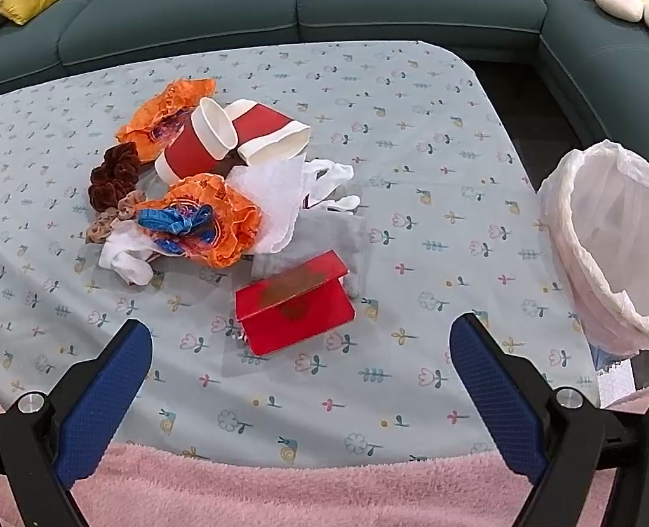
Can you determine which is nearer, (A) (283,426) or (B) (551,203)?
(A) (283,426)

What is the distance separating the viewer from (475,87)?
18.82 inches

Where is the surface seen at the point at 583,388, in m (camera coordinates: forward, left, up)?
(0.279, -0.229, -0.119)

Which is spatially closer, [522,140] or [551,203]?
[551,203]

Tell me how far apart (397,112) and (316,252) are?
22.7 centimetres

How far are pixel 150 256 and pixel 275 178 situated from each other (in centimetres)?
13.9

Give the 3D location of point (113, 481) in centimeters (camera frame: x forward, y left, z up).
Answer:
(23.7, 15.6, -17.6)

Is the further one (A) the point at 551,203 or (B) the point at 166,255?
(A) the point at 551,203

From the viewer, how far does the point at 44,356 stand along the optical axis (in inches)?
11.74

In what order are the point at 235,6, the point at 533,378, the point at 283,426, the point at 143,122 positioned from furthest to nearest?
the point at 235,6, the point at 143,122, the point at 283,426, the point at 533,378

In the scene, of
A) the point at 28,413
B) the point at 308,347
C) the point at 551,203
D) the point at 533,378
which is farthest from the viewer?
the point at 551,203

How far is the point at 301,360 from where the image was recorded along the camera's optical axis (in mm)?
306

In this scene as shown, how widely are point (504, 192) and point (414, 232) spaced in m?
0.119

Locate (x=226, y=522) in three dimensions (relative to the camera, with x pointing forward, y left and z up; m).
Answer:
(0.227, 0.064, -0.187)

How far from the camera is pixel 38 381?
0.285 meters

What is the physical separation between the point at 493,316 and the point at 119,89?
1.946ft

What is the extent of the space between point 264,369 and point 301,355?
0.032m

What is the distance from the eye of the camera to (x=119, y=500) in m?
0.227

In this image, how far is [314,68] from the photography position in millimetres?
506

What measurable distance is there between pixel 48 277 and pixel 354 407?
1.077ft

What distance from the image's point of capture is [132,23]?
78.7cm

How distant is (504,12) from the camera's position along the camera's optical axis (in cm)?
79.7

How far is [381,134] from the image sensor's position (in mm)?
430
